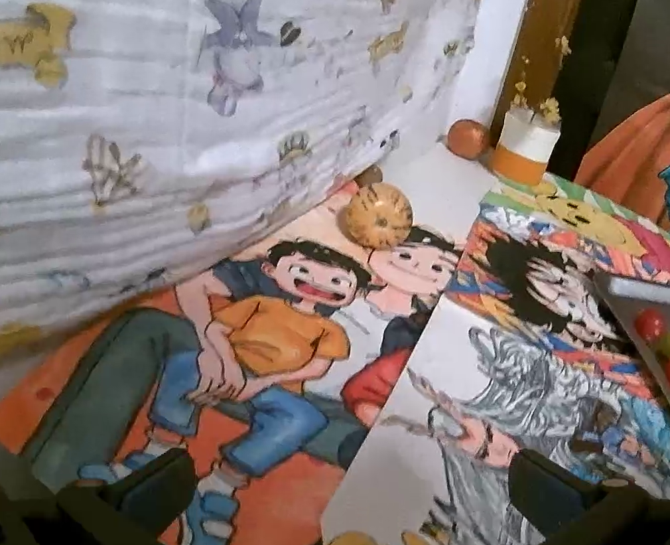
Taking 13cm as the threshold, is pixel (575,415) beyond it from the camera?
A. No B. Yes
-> B
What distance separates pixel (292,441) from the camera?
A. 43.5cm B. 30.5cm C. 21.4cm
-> C
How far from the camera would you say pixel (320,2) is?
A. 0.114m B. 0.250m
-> B
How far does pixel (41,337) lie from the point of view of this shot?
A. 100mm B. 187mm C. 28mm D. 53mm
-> B
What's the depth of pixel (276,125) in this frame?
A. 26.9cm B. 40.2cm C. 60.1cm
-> A
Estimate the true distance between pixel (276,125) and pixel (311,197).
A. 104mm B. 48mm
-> A
